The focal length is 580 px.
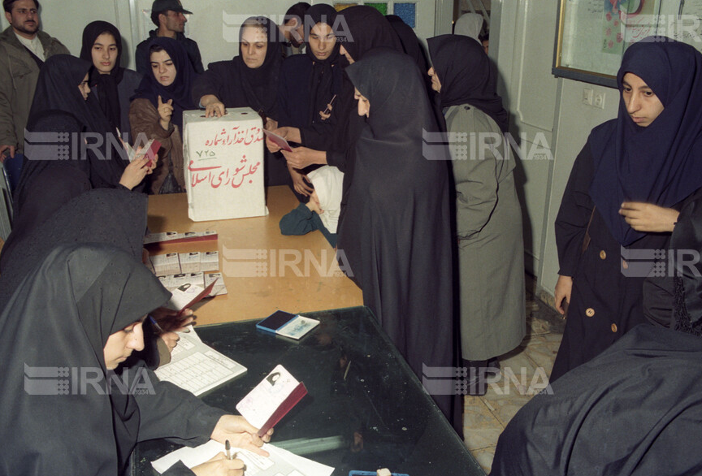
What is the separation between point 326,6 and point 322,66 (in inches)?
15.3

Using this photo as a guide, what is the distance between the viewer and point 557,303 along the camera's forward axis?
236cm

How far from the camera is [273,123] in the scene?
3.35 metres

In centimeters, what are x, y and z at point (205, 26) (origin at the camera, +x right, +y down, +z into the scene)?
(-118, -173, 473)

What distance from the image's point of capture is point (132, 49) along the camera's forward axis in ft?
15.4

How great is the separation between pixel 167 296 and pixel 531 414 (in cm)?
74

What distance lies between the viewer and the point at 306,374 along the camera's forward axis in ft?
4.98

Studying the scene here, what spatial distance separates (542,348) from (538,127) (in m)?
1.34

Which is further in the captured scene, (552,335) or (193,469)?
(552,335)

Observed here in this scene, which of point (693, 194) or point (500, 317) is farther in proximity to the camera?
point (500, 317)

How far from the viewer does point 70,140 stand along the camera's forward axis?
7.53ft

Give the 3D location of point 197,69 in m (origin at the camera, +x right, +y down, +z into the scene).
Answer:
(-1.20, -1.32, 4.53)

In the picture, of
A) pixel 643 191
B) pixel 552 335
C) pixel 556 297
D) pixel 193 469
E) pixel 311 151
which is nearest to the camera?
pixel 193 469

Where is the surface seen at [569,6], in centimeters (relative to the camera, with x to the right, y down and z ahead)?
(118, -126, 315)

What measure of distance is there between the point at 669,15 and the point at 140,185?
2651mm

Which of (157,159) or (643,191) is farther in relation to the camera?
(157,159)

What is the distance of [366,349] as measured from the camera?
1626 millimetres

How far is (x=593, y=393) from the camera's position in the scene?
92cm

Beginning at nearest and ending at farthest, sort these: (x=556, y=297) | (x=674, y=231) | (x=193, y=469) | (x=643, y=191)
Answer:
(x=193, y=469), (x=674, y=231), (x=643, y=191), (x=556, y=297)

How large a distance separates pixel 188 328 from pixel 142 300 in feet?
1.86

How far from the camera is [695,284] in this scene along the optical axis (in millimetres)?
1354

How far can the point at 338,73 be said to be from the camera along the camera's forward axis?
3176mm

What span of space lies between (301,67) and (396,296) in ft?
6.04
